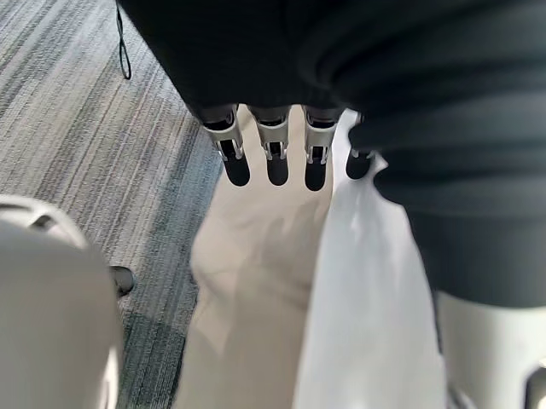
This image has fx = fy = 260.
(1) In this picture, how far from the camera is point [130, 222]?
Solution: About 25.0 inches.
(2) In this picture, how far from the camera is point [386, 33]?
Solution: About 1.9 inches.
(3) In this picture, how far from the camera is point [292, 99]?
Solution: About 3.3 inches.
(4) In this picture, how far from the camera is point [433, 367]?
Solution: About 7.2 inches.
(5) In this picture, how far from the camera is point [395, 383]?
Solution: About 7.3 inches.
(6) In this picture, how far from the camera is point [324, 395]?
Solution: About 7.6 inches.
